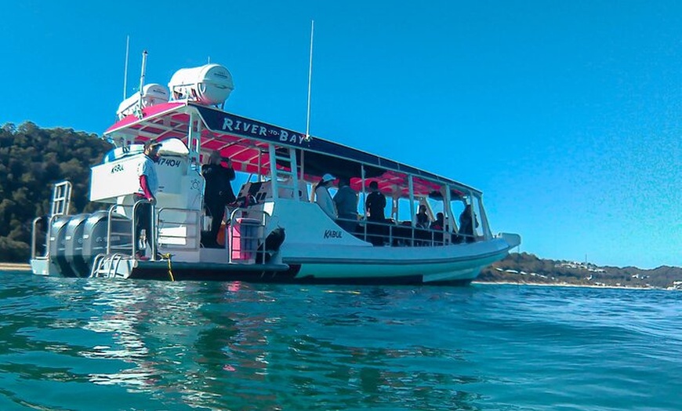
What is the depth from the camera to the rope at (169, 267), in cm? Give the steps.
Edge pixels: (165, 253), (173, 281)
True span across the line of sight ~ 40.0 cm
Span in the image = sqrt((173 - 165)**2 + (281 - 253)**2) = 29 px
Focal length ~ 570 px
Depth = focal length * true span / span in the image = 570 * 40.0 / 29 = 786.2 cm
